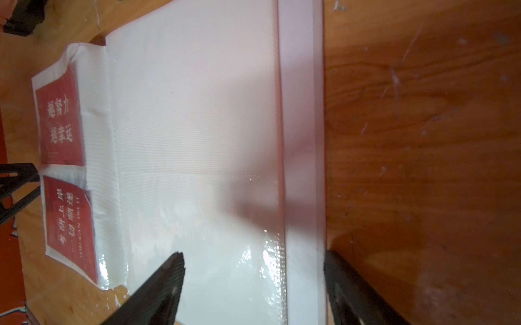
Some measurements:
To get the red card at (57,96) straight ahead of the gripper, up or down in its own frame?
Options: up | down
up

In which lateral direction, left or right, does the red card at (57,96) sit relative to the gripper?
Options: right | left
left

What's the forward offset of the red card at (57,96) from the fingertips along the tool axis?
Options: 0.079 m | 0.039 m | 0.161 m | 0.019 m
0.161 m

